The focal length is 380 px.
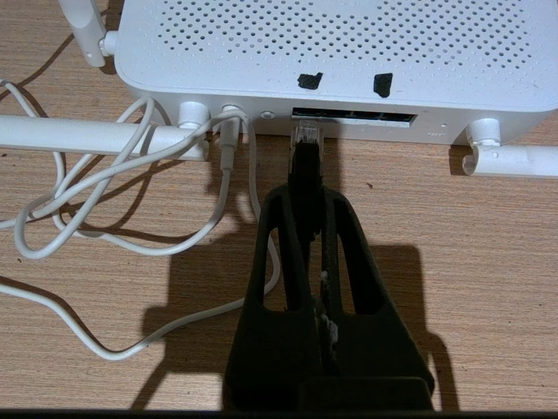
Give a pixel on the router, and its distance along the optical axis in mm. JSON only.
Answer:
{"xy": [342, 53], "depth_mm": 168}

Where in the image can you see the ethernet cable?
[304,157]

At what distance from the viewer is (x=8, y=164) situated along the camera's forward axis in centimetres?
18.8

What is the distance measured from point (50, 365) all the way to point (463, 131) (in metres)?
0.216

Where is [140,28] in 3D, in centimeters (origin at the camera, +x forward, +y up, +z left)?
(17.0, 8.2, 6.2)

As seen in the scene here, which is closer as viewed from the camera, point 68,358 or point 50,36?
point 68,358

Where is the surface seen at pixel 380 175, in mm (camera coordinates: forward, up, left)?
(192, 17, -51)

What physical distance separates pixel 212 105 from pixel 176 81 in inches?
0.71

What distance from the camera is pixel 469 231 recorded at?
18.5cm

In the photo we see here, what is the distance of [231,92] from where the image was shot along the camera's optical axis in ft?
0.535

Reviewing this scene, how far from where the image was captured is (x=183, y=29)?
17.0 centimetres

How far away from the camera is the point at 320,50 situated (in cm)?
16.8

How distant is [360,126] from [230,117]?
0.063 metres

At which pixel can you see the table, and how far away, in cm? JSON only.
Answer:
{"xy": [510, 279], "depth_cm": 17.8}

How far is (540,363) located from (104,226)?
209mm

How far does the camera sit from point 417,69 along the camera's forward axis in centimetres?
16.6

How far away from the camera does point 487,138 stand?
17.0 cm

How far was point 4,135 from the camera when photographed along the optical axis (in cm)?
16.5
